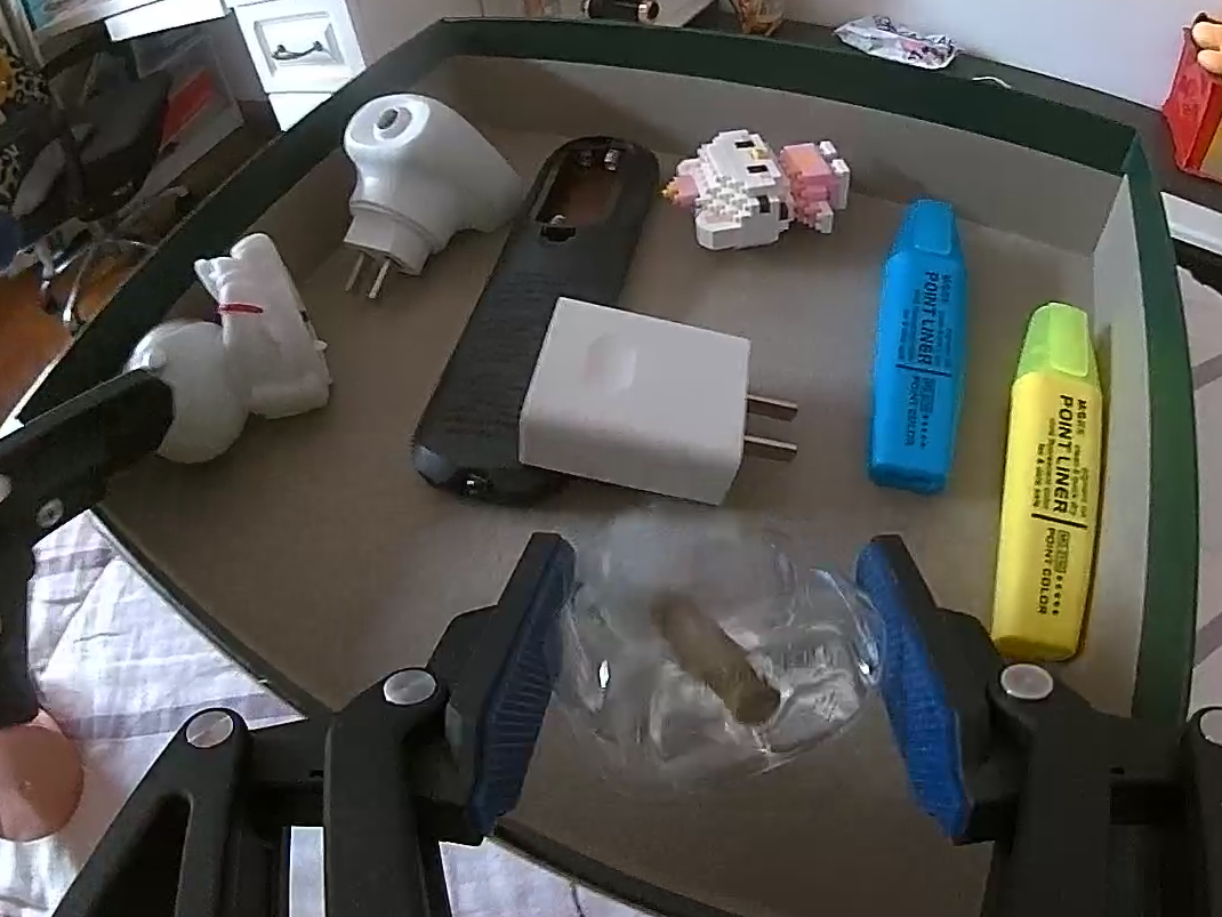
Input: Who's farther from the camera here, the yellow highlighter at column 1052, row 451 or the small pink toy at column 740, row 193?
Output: small pink toy
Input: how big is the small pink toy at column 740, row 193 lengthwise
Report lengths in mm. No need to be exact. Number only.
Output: 59
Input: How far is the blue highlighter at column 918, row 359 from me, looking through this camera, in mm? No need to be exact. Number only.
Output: 175
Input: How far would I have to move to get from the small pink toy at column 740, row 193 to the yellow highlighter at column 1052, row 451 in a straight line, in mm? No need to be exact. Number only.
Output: 115
